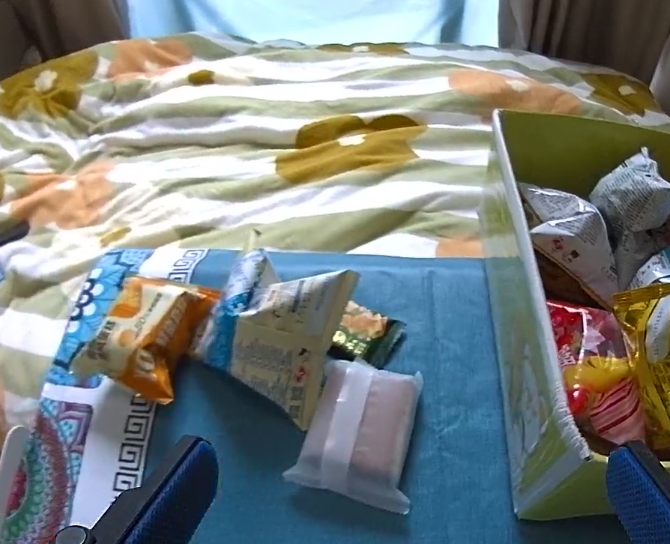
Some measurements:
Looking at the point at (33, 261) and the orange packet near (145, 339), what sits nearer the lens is the orange packet near (145, 339).
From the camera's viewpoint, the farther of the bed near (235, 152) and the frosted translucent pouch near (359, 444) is the bed.
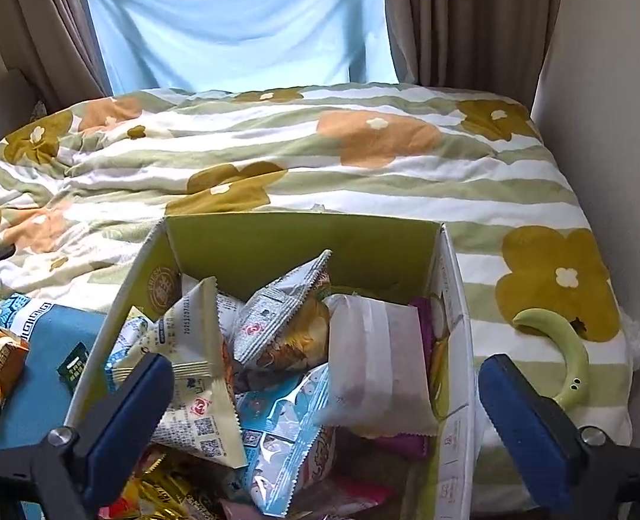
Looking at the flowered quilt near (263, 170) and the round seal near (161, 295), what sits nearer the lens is the round seal.
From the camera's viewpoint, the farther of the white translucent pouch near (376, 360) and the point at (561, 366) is the point at (561, 366).
